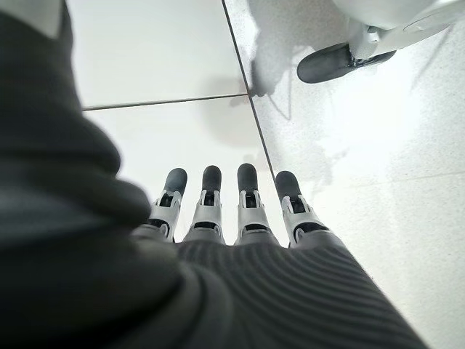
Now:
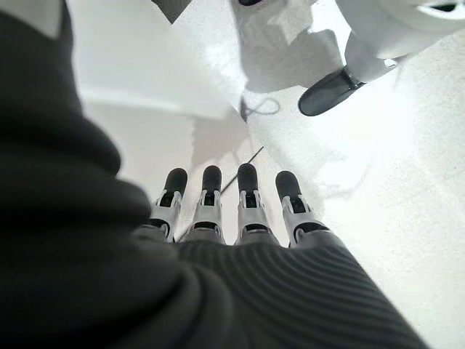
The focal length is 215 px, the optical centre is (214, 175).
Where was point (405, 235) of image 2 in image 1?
[339, 217]
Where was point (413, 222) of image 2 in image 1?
[350, 207]
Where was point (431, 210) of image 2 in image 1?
[370, 203]
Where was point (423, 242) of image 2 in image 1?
[351, 227]
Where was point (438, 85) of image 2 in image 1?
[429, 91]
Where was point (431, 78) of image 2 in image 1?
[425, 82]
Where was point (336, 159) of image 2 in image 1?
[310, 132]
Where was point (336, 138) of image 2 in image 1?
[318, 112]
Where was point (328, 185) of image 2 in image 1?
[295, 154]
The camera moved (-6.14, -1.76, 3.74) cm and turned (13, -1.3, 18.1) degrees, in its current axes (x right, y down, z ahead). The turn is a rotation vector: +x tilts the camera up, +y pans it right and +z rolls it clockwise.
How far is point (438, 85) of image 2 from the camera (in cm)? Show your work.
Same point in image 1: (429, 91)
Lens distortion: too large to triangulate
Depth by eye ≈ 40.3 cm
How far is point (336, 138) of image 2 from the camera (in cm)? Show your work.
Same point in image 1: (318, 112)
Lens distortion: small
Without the rotation = (318, 112) rotated by (-13, 1.3, -18.1) degrees = (302, 133)
Disparity in x = 302 − 336 = -34 px
Pixels from centre = 302 − 214 = 88 px
Depth = (focal length × move right − pixels from centre × move ahead) ÷ disparity = (215 × (-6.14) − 88 × 3.74) ÷ (-34) = (-1320.1 − 329.12) ÷ (-34) = -1649.22 ÷ (-34) = 48.5 cm
